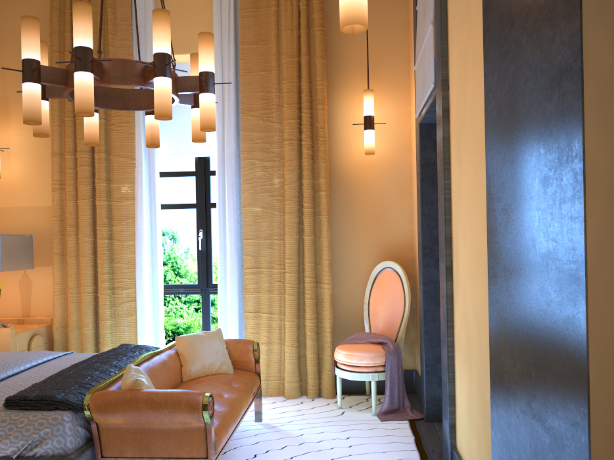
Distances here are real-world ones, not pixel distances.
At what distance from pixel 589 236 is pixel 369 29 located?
4.63 metres

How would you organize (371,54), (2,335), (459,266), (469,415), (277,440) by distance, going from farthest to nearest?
(371,54)
(2,335)
(277,440)
(459,266)
(469,415)

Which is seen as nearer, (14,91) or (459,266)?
(459,266)

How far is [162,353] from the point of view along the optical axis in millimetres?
3876

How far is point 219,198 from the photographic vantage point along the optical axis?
5050mm

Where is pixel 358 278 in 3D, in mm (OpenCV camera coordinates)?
(448, 425, 5044)

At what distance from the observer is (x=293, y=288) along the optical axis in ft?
15.9

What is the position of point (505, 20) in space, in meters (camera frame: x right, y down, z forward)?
(0.40, -0.42, 1.18)

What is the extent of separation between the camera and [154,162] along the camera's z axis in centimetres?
510

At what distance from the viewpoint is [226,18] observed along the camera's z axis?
505 cm

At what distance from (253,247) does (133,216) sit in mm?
1080

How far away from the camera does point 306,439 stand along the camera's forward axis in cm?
385

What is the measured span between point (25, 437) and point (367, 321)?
2.85m

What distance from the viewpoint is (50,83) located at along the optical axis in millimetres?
3013

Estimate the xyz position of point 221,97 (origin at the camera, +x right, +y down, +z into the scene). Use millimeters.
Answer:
(-740, -1142, 5058)

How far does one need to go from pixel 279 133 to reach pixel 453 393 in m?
2.71

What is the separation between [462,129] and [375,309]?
91.7 inches

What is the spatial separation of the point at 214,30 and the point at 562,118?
464 cm

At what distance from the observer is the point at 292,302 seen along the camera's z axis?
4856mm

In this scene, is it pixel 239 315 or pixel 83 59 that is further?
pixel 239 315

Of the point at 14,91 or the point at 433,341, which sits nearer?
the point at 433,341

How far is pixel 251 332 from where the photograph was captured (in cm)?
497

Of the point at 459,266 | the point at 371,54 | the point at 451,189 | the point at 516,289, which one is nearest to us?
the point at 516,289
